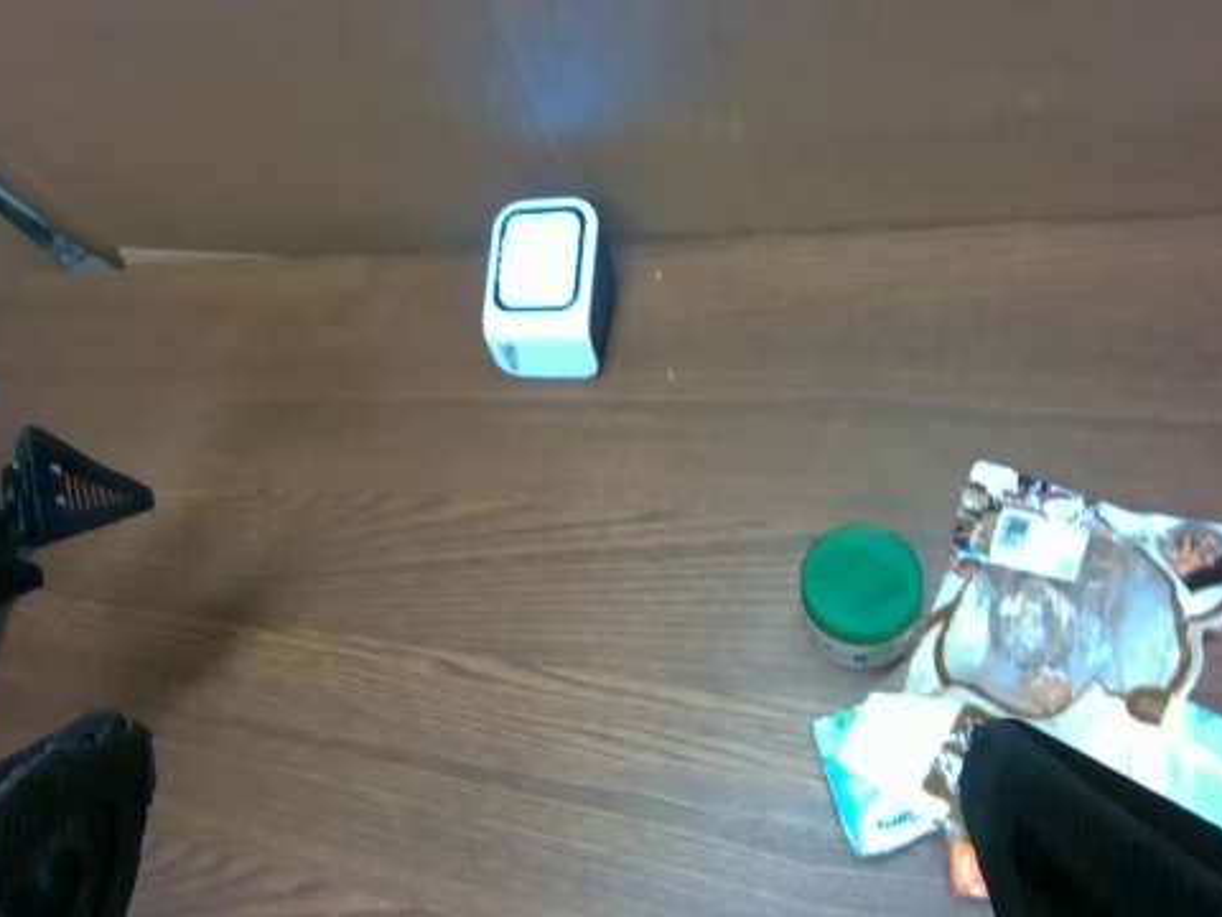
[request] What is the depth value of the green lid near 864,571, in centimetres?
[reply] 45.6
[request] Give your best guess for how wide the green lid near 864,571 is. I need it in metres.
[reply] 0.063
